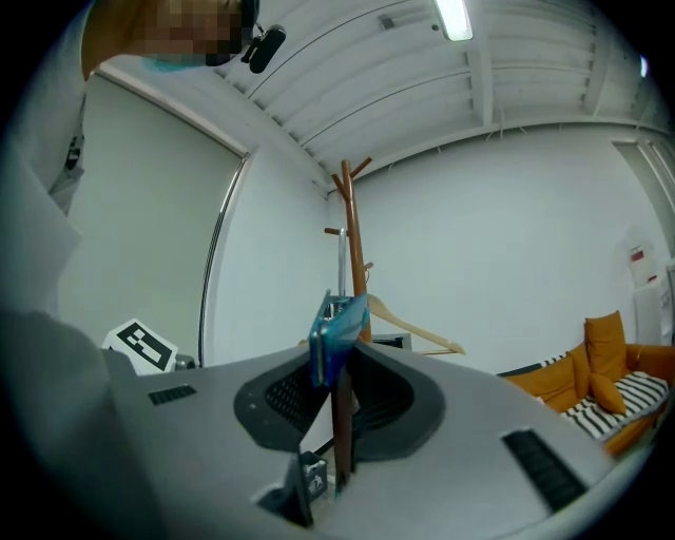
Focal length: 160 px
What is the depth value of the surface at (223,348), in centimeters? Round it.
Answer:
approx. 65 centimeters
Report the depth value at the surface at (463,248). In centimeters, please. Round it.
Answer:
approx. 105 centimeters
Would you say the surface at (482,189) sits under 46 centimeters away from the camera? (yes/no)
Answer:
no
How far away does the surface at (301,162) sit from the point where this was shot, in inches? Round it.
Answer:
approx. 59 inches
